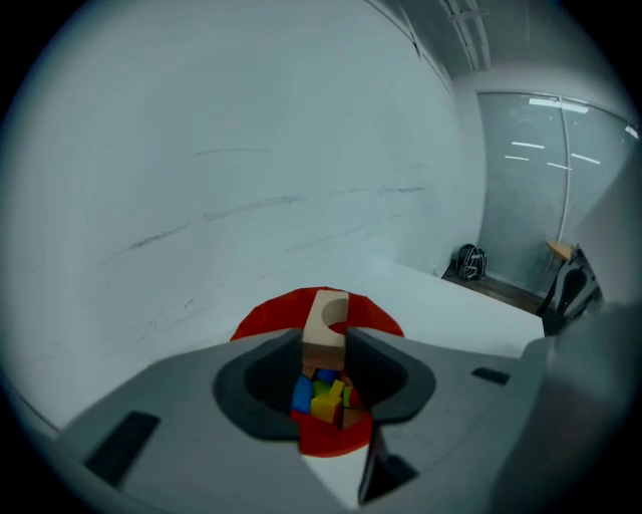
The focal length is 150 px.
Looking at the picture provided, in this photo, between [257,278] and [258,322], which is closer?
[258,322]

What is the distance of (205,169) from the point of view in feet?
0.619

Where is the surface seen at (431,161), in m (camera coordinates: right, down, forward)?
(0.610, -0.536, 0.655)

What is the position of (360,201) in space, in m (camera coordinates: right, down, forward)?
(0.107, -0.158, 0.409)

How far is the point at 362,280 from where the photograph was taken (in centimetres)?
51.4

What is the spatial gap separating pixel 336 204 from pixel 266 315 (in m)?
0.295

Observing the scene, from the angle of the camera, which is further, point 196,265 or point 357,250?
point 357,250

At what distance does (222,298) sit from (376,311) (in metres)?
0.276

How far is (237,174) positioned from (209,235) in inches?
4.55

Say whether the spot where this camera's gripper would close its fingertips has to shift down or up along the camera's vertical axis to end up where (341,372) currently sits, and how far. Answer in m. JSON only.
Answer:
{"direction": "down", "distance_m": 0.117}

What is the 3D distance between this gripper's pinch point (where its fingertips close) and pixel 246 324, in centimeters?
10.8

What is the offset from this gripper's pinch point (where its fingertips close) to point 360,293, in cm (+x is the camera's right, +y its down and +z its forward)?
(11.3, 6.5, 35.8)

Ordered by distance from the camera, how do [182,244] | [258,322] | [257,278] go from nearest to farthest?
[258,322], [182,244], [257,278]

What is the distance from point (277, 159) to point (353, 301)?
0.927 feet

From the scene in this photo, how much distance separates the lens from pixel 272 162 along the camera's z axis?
24.9 cm

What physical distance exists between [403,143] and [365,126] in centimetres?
24.0

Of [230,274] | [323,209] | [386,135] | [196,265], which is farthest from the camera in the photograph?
[386,135]

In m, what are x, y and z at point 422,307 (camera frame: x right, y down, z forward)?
(0.284, 0.146, 0.373)

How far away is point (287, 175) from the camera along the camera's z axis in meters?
0.273

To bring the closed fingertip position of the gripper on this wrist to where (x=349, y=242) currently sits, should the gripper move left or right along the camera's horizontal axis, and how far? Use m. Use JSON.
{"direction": "right", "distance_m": 0.068}

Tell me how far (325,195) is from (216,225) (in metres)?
0.237

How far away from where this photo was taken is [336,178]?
1.122 feet

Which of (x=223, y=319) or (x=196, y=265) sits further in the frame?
(x=223, y=319)

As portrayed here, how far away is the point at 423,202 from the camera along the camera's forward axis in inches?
26.70

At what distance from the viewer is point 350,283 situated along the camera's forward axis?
47.6cm

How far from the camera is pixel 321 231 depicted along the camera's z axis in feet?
1.173

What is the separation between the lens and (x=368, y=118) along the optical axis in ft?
1.138
